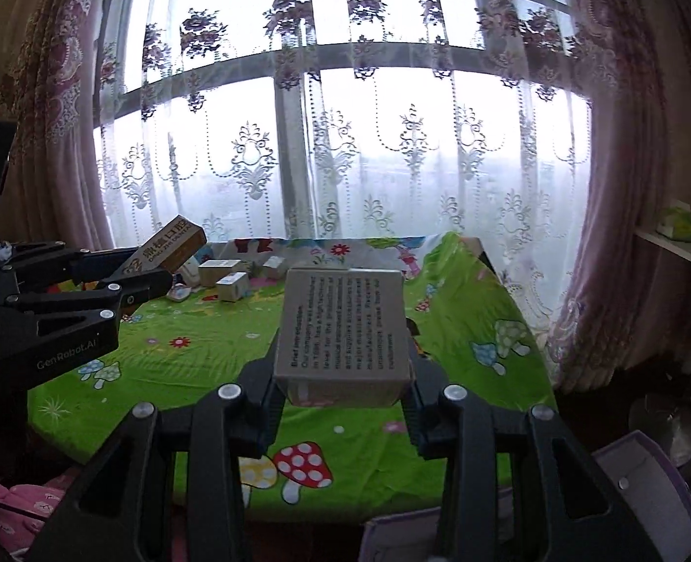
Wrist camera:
<question>Out of the printed box at [345, 338] and the bench at [470, 335], which one is the farther away?</question>
<answer>The bench sits farther back.</answer>
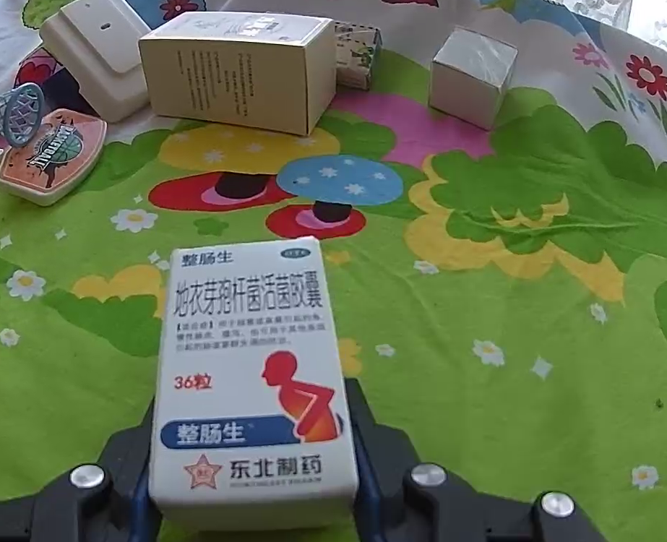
<question>Out of the small grey box at [473, 74] and the white medicine box at [252, 375], which one is the farther away?</question>
<answer>The small grey box sits farther back.</answer>
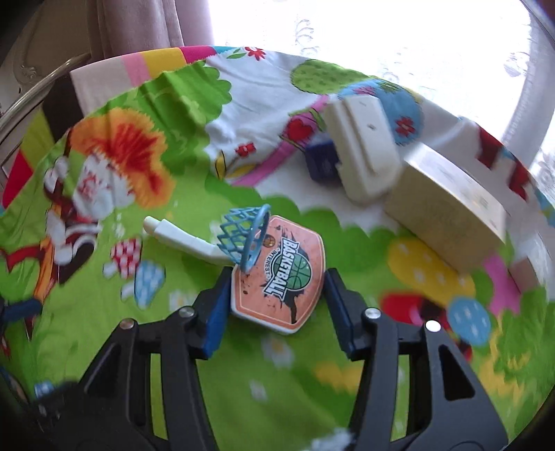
<question>Out of the toy basketball backboard at [279, 277] and pixel [164, 192], which one is the farther away?</question>
<answer>Pixel [164, 192] sits farther back.</answer>
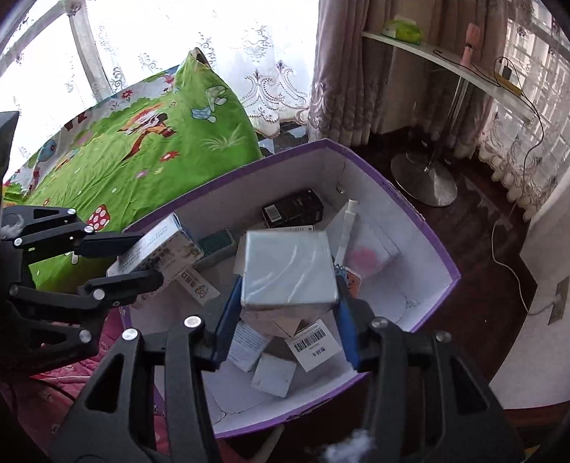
<question>Out of the silvery grey square carton at [287, 271] and pixel [424, 160], which one is the farther away?</question>
<answer>Pixel [424, 160] sits farther back.</answer>
